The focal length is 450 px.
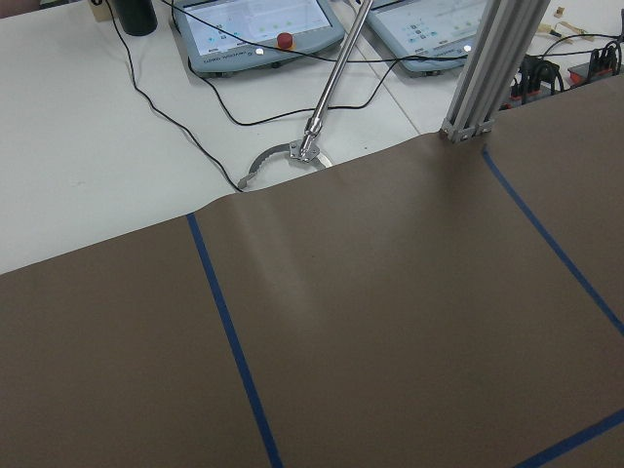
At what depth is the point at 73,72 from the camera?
0.849 metres

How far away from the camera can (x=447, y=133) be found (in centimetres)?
62.2

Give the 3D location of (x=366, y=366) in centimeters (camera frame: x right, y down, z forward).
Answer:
(5.6, 13.6, 47.5)

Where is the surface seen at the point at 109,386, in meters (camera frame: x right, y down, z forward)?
(-0.207, 0.153, 0.461)

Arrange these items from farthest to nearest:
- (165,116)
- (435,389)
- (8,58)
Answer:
(8,58) → (165,116) → (435,389)

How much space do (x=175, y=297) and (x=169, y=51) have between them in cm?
58.2

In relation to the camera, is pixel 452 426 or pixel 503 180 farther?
pixel 503 180

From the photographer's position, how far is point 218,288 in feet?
1.699

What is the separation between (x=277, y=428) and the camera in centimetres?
44.3

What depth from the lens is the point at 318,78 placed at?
84.6 cm

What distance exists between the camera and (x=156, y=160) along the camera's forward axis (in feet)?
2.446

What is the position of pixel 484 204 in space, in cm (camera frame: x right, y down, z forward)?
(22.0, -4.1, 58.0)

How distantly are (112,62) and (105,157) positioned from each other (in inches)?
9.29

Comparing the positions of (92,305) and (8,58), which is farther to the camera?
(8,58)

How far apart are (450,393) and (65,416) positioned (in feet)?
1.264

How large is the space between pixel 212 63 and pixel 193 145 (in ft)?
0.563

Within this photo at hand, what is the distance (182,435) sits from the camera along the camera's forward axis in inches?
17.29

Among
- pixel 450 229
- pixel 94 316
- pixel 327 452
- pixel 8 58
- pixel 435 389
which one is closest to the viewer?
pixel 327 452

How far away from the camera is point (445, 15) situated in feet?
2.962

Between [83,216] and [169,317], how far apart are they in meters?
0.290

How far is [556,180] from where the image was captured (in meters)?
0.601

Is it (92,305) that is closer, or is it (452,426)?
(452,426)

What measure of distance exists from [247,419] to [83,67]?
0.745m
